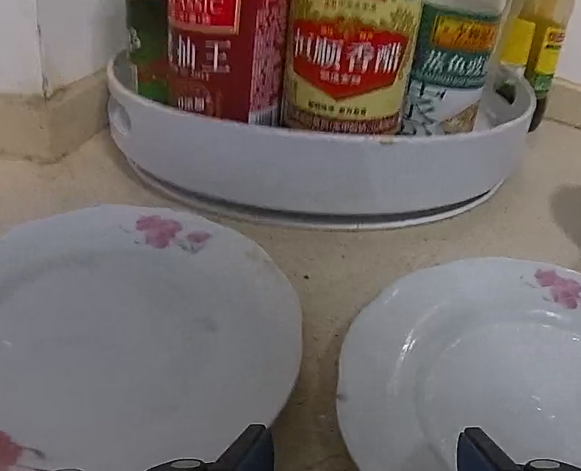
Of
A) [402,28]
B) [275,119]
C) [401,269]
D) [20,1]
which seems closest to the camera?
[402,28]

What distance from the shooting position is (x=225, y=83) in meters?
0.265

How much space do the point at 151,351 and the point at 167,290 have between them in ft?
0.116

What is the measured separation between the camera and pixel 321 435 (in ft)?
0.615

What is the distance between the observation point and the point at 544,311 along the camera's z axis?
22.9 cm

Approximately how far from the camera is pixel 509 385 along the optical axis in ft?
0.651

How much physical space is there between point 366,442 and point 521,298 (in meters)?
0.109

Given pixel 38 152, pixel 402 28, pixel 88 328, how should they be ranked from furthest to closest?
pixel 38 152, pixel 402 28, pixel 88 328

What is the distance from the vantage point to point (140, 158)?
0.317 meters

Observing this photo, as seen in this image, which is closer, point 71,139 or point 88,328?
point 88,328

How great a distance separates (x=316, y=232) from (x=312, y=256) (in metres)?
0.022

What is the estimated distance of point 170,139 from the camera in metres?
0.289

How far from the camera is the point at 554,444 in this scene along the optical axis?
17.3cm

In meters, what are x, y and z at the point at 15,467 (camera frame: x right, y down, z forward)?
(-0.096, 0.073, 0.156)

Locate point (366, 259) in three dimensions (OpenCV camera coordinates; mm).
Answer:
(39, 12, 279)

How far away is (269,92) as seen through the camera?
0.280 metres

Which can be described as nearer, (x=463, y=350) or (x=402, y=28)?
(x=463, y=350)

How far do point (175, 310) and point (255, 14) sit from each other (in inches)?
5.56

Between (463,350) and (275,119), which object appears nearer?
(463,350)

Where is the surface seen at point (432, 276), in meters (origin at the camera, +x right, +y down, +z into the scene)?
(0.064, 0.018, 0.242)

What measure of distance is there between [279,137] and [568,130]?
13.86 inches

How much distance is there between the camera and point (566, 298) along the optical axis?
234 millimetres

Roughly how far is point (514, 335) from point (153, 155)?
0.213 metres
